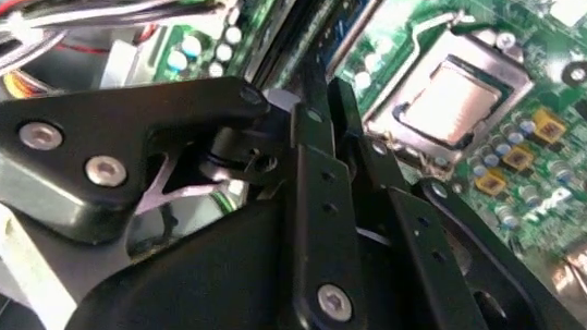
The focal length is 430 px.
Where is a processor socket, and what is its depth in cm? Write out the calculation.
Pixel: (437, 111)
Edge pixels: (401, 147), (495, 49)
Size in pixels = sqrt((495 - 401)^2 + (147 - 49)^2) = 136 px
Actual size: about 5.9 cm
Depth = focal length * actual size / size in pixels = 430 * 5.9 / 136 = 18.7 cm
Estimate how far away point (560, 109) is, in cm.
18.7
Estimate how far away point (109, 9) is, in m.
0.124
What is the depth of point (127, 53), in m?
0.193
